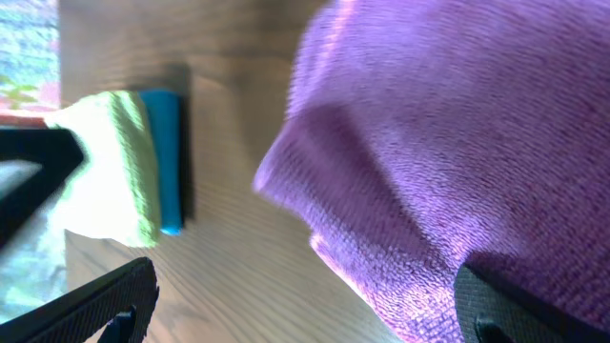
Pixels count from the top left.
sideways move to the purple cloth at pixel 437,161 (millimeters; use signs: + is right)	46
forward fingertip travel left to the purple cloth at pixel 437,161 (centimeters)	2.5
